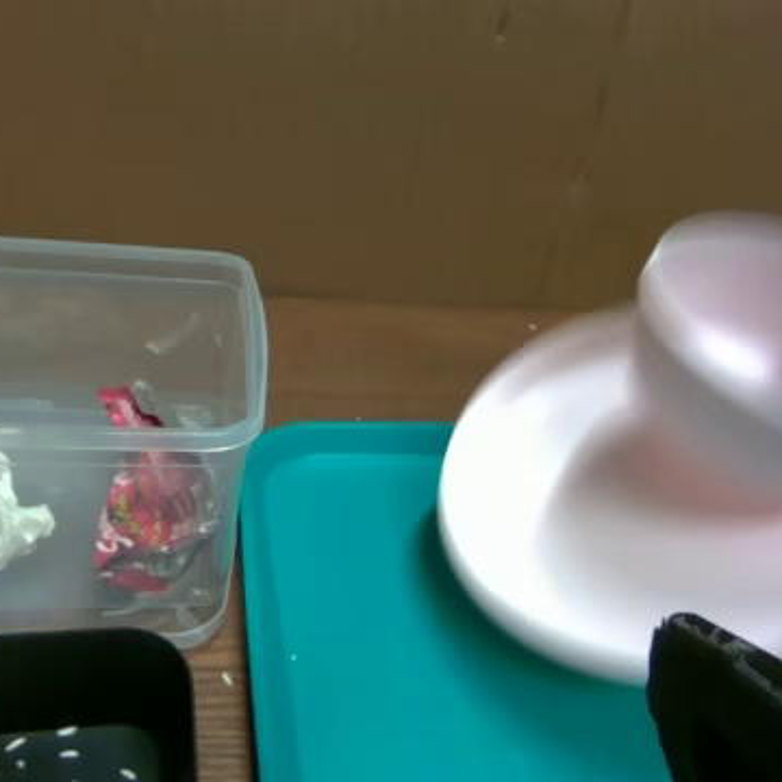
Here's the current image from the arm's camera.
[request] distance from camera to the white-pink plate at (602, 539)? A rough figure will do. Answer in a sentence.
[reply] The camera is 31 cm from the white-pink plate.
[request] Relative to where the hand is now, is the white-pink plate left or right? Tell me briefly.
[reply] Looks like right.
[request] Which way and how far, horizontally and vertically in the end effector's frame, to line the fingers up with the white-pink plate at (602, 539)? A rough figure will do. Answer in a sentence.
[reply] Go 13 cm right and 12 cm down.
